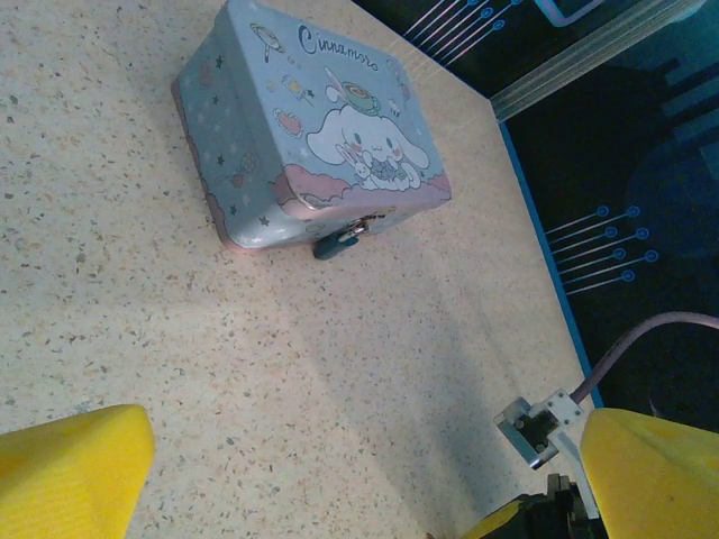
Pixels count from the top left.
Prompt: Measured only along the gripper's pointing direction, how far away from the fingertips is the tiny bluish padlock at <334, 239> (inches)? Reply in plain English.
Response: The axial distance from the jaws to the tiny bluish padlock at <334, 239> is 8.6 in.

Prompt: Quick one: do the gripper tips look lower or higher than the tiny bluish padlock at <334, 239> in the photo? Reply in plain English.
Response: The gripper tips are lower in the photo.

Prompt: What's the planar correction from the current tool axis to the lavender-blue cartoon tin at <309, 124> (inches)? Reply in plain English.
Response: The in-plane displacement from the gripper axis to the lavender-blue cartoon tin at <309, 124> amounts to 1.3 in to the left and 1.3 in up.

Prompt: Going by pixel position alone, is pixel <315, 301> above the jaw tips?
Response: Yes.

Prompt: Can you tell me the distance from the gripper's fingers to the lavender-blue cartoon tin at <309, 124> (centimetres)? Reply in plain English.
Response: Measured at the fingertips, my distance to the lavender-blue cartoon tin at <309, 124> is 19.5 cm.

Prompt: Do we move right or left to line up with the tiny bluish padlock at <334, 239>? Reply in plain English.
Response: The lateral correction needed for the tiny bluish padlock at <334, 239> is to the left.

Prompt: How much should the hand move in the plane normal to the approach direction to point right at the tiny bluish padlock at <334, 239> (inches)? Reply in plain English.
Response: The sideways and vertical offset from the gripper's axis to the tiny bluish padlock at <334, 239> is 0.9 in to the left and 1.9 in down.

